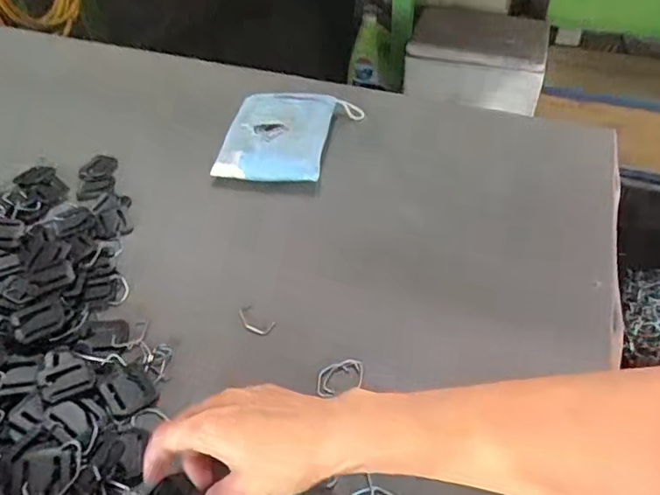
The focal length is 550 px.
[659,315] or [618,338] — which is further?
[659,315]

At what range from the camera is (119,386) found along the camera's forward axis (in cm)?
42.0

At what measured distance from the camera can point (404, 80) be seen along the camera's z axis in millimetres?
1733

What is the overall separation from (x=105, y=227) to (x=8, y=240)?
0.09 m

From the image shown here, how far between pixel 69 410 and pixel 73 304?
0.11 m

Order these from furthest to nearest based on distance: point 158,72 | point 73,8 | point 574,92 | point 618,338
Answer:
point 73,8 → point 574,92 → point 158,72 → point 618,338

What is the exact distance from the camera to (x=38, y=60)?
2.694 ft

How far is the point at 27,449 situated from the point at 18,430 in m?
0.02

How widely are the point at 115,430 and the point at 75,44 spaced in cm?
62.0

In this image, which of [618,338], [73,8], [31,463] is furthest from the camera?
[73,8]

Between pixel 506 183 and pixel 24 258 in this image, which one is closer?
pixel 24 258

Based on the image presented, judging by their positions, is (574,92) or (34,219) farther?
(574,92)

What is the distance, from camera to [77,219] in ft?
1.82

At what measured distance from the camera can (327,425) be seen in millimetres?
309

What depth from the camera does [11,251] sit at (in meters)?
0.52

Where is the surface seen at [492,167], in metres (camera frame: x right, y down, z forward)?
(0.182, -0.090, 0.615)

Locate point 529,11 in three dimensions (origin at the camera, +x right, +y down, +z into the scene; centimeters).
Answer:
(85.8, -101.6, 235.7)

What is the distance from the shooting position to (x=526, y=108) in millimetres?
1616

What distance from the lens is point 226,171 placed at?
597mm

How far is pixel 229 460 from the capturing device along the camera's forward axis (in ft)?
1.05

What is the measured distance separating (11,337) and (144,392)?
0.12 meters

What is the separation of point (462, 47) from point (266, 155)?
3.744 ft

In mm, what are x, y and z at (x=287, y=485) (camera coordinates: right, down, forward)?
(-24, 136, 313)
